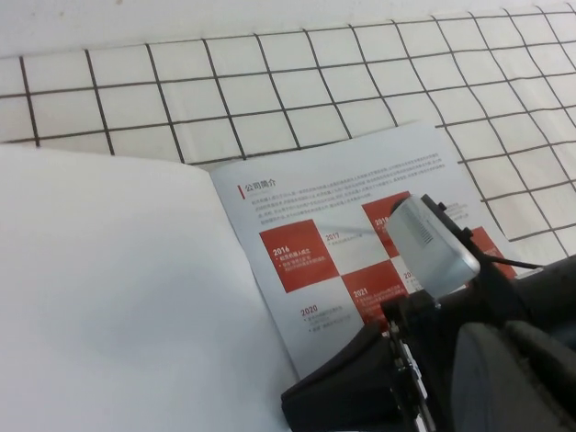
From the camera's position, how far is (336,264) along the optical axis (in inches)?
17.40

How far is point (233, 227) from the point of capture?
441 millimetres

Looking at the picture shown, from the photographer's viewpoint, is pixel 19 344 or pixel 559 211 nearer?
pixel 19 344

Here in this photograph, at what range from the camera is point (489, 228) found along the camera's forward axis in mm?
507

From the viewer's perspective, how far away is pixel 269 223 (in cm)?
44.7

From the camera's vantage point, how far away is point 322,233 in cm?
45.2

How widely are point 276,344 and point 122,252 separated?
0.433 ft

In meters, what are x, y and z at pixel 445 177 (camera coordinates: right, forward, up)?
(0.147, 0.523, 0.036)

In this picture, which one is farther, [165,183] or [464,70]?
[464,70]

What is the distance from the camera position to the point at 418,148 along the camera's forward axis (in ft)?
1.75

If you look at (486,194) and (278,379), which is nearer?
(278,379)

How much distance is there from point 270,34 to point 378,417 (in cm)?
38.9

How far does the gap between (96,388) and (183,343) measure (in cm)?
6.2

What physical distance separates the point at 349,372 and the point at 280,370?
9.3 cm

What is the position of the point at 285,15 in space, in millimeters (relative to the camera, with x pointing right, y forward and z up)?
(-3, 538, 193)

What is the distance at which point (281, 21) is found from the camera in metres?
0.54

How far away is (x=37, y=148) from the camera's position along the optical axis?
1.424 ft

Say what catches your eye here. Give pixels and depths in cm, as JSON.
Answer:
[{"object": "book", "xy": [296, 227], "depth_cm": 44.9}]
